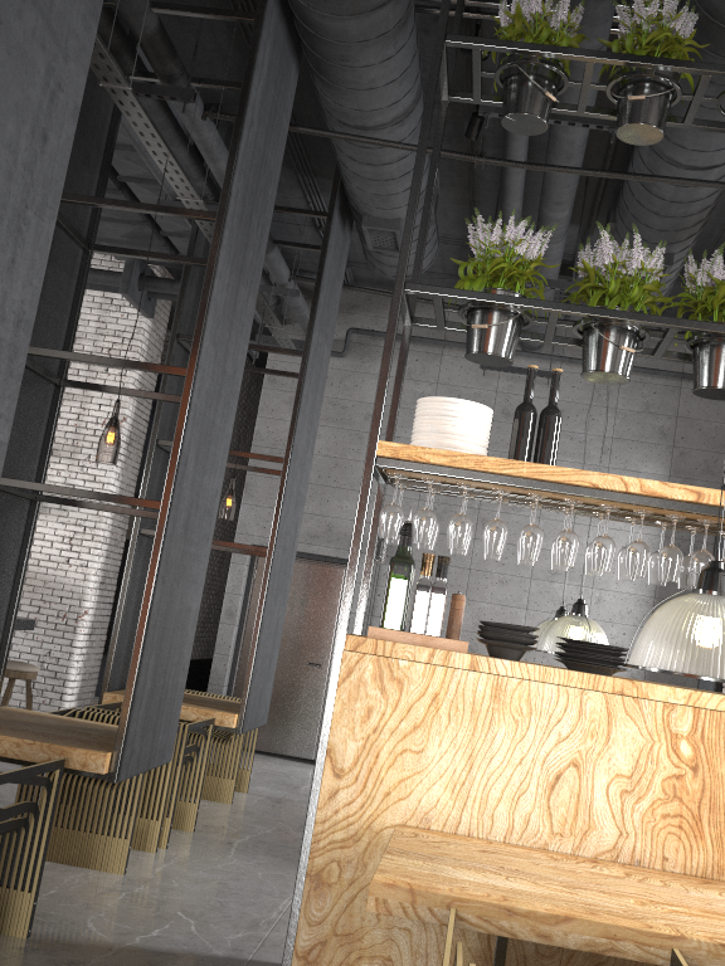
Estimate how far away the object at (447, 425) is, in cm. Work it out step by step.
Edges: (413, 424), (491, 422)
True size ≈ 33.6 cm
Size in the image = √((491 − 413)² + (424 − 422)²) = 78 px
Focal length ≈ 1120 px
Distance from the camera = focal length × true size ÷ size in the image = 1120 × 33.6 ÷ 78 = 482.5 cm
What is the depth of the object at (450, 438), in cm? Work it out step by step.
Edges: (410, 438), (488, 440)
True size ≈ 33.6 cm
Size in the image = √((488 − 410)² + (440 − 438)²) = 78 px
Distance from the camera = focal length × true size ÷ size in the image = 1120 × 33.6 ÷ 78 = 482.5 cm
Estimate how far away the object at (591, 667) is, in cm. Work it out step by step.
Edges: (561, 661), (621, 670)
True size ≈ 25.0 cm
Size in the image = √((621 − 561)² + (670 − 661)²) = 61 px
Distance from the camera = focal length × true size ÷ size in the image = 1120 × 25.0 ÷ 61 = 459.0 cm
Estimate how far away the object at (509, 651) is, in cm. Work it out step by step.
Edges: (480, 640), (532, 647)
True size ≈ 21.7 cm
Size in the image = √((532 − 480)² + (647 − 640)²) = 52 px
Distance from the camera = focal length × true size ÷ size in the image = 1120 × 21.7 ÷ 52 = 467.4 cm
